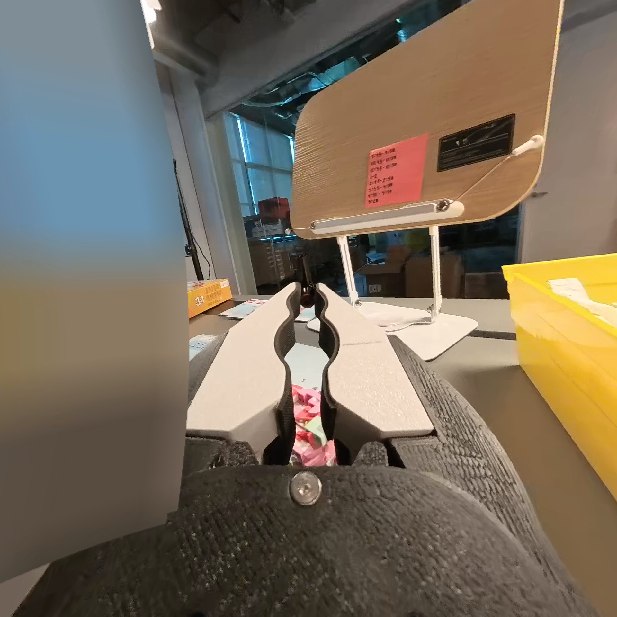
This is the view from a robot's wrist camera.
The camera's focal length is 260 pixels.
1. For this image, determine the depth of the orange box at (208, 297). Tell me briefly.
The depth of the orange box at (208, 297) is 663 mm.
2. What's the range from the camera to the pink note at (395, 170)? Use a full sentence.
The distance from the camera to the pink note at (395, 170) is 338 mm.
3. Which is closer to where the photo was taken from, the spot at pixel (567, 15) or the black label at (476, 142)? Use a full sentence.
Looking at the spot at pixel (567, 15) and the black label at (476, 142), what sits nearer the lens is the black label at (476, 142).
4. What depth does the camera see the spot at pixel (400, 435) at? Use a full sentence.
The z-distance from the camera to the spot at pixel (400, 435) is 63 mm.
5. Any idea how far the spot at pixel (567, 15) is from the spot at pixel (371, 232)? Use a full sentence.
The segment joining the spot at pixel (567, 15) and the spot at pixel (371, 232) has a length of 4071 mm.
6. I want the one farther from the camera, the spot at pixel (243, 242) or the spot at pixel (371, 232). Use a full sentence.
Depth comparison of the spot at pixel (243, 242) and the spot at pixel (371, 232): the farther is the spot at pixel (243, 242).
